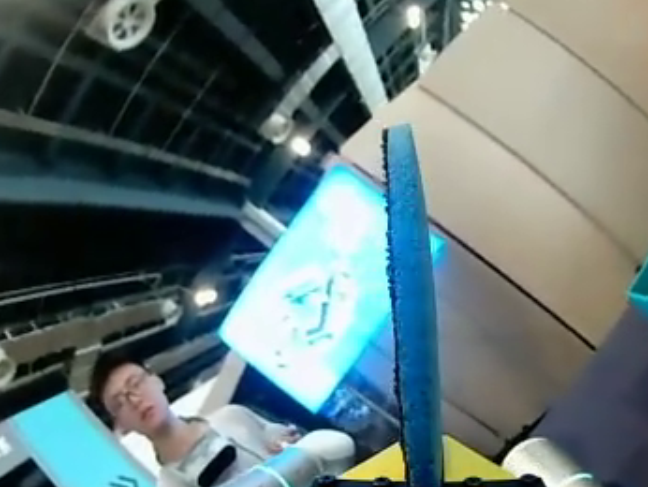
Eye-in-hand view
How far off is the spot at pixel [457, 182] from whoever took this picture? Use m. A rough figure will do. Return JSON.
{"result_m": 1.9}
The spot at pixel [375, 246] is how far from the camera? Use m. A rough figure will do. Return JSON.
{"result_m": 1.8}
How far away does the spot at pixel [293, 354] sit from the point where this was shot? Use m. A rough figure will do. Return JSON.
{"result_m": 1.8}
